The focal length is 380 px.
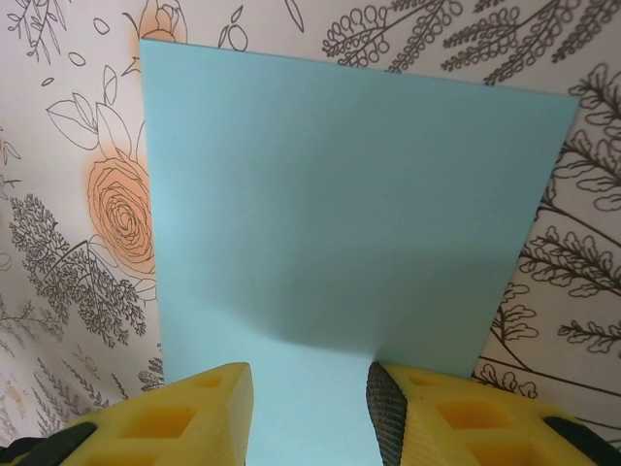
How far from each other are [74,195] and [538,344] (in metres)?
0.144

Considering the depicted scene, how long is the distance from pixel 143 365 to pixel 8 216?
0.090 meters

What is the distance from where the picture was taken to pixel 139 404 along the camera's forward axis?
0.068 metres

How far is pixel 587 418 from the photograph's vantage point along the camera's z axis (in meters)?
0.070

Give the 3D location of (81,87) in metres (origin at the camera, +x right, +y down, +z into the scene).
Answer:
(-0.068, -0.043, 0.110)

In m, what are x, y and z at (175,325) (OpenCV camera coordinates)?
(-0.046, 0.031, 0.127)

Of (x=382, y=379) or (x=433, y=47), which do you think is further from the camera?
(x=382, y=379)

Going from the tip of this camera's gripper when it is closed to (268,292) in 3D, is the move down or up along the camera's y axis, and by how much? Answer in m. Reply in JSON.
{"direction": "up", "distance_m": 0.020}

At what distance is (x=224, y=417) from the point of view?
6.5cm

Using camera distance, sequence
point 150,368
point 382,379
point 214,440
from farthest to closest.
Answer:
point 150,368
point 382,379
point 214,440

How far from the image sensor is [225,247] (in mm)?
102

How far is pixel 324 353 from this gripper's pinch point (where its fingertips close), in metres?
0.006

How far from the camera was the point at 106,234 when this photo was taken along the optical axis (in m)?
0.129

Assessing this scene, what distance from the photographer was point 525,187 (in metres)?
0.063

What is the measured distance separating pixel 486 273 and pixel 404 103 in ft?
0.114

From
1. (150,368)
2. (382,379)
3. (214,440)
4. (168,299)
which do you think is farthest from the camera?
(150,368)

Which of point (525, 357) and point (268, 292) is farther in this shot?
point (268, 292)

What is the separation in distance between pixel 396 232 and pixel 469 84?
0.030m

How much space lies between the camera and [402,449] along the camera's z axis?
7.5 cm

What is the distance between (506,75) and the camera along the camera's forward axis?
0.194 ft

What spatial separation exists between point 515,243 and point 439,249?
0.044 ft

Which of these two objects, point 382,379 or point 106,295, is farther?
point 106,295

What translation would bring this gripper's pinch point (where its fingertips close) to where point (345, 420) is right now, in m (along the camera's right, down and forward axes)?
(0.008, 0.015, 0.008)

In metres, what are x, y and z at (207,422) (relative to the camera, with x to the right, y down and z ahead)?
(-0.018, 0.031, 0.062)

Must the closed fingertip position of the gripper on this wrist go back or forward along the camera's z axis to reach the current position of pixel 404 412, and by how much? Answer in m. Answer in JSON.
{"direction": "back", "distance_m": 0.021}

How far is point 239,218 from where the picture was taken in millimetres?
97

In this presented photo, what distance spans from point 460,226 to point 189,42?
72 millimetres
